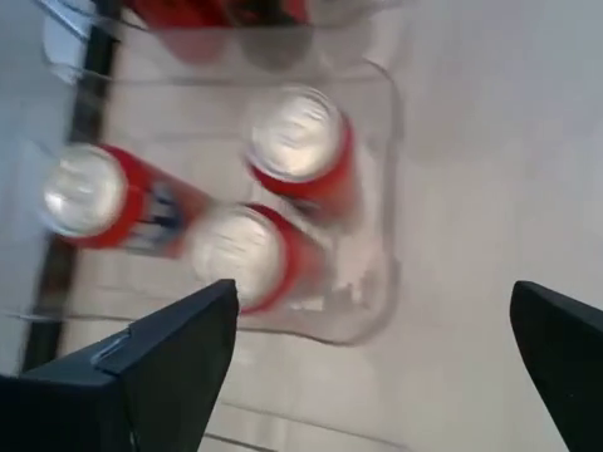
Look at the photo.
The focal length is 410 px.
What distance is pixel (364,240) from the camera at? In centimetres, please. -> 33.1
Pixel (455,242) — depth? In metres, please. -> 0.317
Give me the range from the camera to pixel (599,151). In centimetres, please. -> 30.7
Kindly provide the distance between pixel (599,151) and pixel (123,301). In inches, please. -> 16.3
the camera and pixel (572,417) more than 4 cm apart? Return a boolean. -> true
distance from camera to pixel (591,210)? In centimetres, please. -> 30.2
